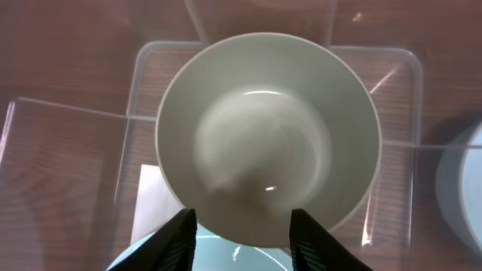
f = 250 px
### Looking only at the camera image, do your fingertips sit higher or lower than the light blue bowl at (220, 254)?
higher

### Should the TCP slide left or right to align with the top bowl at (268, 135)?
right

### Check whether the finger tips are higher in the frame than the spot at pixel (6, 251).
yes

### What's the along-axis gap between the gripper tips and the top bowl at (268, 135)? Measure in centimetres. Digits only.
11

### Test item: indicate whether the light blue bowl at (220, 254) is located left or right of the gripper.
left

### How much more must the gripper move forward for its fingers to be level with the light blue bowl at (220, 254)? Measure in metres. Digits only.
0.07

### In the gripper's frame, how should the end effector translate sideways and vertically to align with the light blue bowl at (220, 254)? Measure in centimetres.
left by 2 and down by 10

